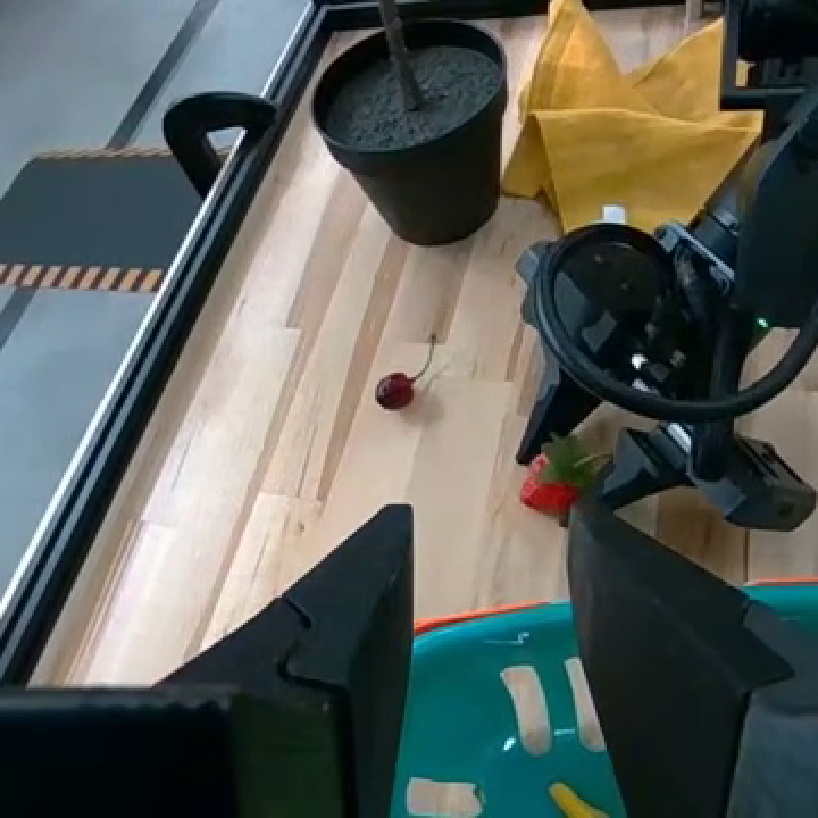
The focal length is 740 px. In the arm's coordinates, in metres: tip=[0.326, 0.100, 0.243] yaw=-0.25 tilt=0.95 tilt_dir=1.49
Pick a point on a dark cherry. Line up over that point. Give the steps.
Dark cherry: at (396, 389)
Where the gripper would land: (605, 776)
Error right in the picture: about -0.092 m
Error up in the picture: about 0.204 m
Picture right, in the arm's axes = (cos(yaw), sin(yaw)) = (cos(-0.25), sin(-0.25)) = (0.969, -0.247)
Picture up, in the arm's axes = (-sin(yaw), cos(yaw)) = (0.247, 0.969)
Move = error right * picture right + error up * picture up = -0.092 * (0.969, -0.247) + 0.204 * (0.247, 0.969) = (-0.039, 0.220) m
Goal = tip + move = (0.326, 0.100) + (-0.039, 0.220) = (0.287, 0.320) m
Distance to move = sqrt((-0.039)^2 + 0.220^2) = 0.223 m
Lined up to begin with (within 0.02 m)? 0.223 >= 0.02, so no
